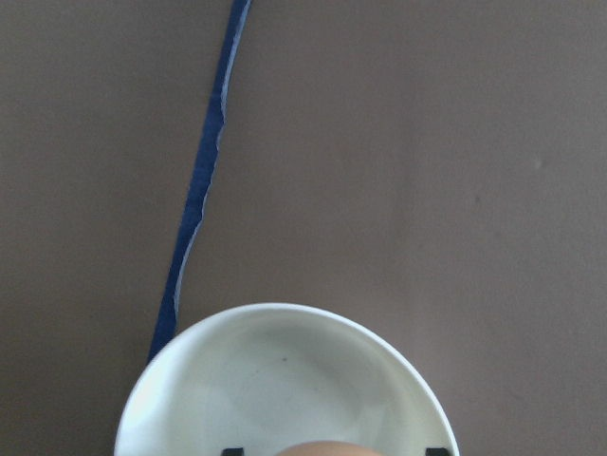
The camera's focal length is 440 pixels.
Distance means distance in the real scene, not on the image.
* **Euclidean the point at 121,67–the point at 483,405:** 9 inches
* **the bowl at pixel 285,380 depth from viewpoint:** 7 inches
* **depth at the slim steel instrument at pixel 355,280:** no slim steel instrument visible
